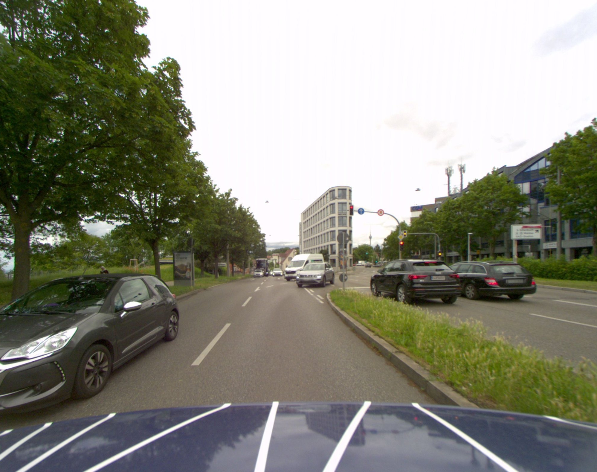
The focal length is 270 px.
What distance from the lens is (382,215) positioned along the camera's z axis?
2466 centimetres

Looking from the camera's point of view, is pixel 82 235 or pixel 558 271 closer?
pixel 82 235

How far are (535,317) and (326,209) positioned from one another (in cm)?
6760

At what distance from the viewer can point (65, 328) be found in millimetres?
3085

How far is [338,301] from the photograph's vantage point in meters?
10.1

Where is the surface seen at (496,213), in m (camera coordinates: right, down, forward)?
(26.49, -2.76, 39.78)

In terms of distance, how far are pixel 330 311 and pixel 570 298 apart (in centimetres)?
970

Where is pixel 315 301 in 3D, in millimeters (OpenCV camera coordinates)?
(707, 2911, 11864)

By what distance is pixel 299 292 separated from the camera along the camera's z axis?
1567 cm

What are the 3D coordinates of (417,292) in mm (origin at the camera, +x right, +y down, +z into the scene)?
(3752, 1850, 8913)

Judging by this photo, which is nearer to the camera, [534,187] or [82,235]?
[82,235]

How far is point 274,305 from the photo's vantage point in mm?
10655

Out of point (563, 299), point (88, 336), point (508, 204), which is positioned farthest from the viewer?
point (508, 204)

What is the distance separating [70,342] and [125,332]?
0.99 meters

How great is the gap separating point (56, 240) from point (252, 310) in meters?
14.3

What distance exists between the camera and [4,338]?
2723 millimetres

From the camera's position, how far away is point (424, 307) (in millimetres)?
9779

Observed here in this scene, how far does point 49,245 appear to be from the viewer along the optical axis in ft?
45.7

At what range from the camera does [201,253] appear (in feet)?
127

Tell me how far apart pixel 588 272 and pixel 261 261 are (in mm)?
44817

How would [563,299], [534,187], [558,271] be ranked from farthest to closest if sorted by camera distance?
[534,187]
[558,271]
[563,299]

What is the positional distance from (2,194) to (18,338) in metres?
5.20

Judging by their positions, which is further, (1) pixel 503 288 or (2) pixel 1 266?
(2) pixel 1 266
